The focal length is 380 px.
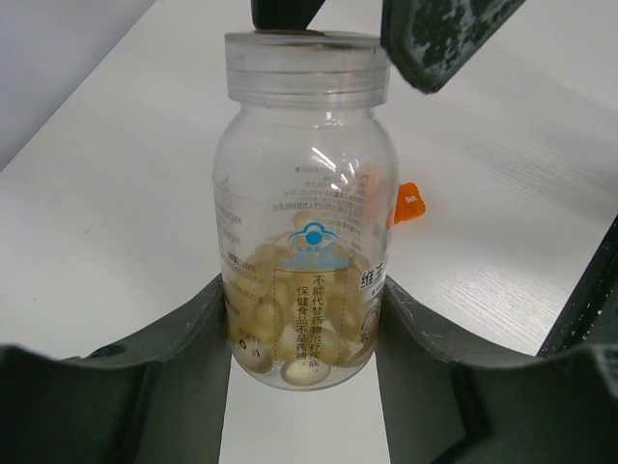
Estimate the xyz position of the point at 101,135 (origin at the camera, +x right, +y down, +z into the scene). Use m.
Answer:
(-0.298, -0.140, 0.530)

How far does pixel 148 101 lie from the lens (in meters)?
0.536

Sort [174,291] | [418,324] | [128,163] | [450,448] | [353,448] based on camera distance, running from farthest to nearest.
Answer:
1. [128,163]
2. [174,291]
3. [353,448]
4. [418,324]
5. [450,448]

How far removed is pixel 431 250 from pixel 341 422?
0.213 m

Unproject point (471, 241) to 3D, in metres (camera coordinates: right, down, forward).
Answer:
(0.183, 0.007, 0.433)

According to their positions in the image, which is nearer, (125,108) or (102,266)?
(102,266)

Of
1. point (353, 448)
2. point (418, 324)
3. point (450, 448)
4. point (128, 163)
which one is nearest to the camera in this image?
point (450, 448)

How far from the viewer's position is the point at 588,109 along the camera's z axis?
45.8cm

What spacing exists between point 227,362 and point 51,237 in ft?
1.604

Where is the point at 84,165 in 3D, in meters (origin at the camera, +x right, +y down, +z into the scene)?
(-0.317, -0.096, 0.520)

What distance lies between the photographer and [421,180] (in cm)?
45.8

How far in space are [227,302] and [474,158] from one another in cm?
42.1

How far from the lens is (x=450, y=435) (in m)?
0.063

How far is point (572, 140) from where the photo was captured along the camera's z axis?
17.72 inches

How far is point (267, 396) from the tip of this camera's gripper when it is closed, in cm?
31.2

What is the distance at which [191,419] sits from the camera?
90mm

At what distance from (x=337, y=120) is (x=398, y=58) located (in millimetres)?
22

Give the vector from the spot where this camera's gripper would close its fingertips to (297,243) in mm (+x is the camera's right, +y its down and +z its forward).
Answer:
(-2, -16, -59)

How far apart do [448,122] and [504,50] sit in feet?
0.425

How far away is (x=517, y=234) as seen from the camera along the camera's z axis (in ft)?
1.407

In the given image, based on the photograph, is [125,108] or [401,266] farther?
[125,108]

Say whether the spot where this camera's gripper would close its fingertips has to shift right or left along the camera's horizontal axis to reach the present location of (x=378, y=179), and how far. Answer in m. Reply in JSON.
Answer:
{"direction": "right", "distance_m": 0.019}

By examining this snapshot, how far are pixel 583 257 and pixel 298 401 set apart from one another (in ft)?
1.156

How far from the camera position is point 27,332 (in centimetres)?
46.5

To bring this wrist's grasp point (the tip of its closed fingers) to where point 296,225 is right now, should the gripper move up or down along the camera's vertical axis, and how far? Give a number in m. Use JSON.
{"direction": "up", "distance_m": 0.020}

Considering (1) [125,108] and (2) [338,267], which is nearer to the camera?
(2) [338,267]

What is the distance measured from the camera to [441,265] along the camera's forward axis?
1.409 ft
